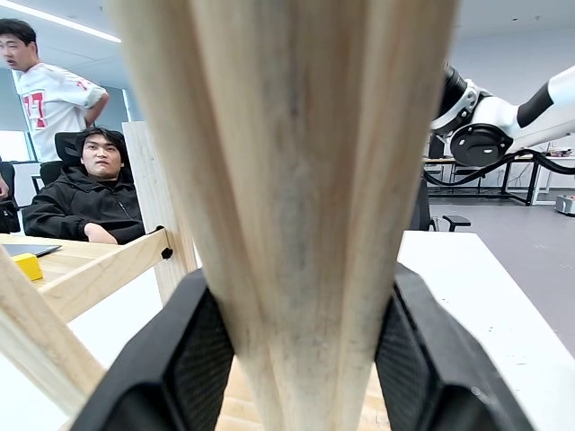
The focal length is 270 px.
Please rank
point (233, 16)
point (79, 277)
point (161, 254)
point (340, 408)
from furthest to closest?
point (161, 254) > point (79, 277) > point (340, 408) > point (233, 16)

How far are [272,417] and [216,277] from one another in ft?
0.208

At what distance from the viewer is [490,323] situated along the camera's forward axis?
0.332 m

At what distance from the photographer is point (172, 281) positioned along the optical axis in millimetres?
276

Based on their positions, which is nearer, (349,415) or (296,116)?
(296,116)

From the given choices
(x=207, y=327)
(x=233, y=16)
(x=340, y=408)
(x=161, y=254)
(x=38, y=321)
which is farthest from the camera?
(x=161, y=254)

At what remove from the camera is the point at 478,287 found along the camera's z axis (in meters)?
0.414

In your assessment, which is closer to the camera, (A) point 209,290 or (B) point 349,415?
(A) point 209,290

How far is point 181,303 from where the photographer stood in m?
0.064

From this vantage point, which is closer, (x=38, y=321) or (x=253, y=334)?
(x=253, y=334)

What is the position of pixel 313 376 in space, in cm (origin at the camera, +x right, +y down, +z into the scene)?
(0.5, 4.1, 8.0)

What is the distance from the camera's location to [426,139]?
4.9 centimetres

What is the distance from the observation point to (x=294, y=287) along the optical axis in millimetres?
62

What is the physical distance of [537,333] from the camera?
0.314 meters

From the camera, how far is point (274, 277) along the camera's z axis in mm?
62

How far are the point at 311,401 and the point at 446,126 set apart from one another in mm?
355

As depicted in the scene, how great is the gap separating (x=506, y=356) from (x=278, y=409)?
29.9 centimetres

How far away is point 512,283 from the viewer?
428 mm

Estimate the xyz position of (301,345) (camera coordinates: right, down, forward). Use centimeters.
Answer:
(0.1, 2.9, 7.3)

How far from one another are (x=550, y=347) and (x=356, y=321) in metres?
0.357

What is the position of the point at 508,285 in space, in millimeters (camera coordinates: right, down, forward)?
(328, 74, 425)
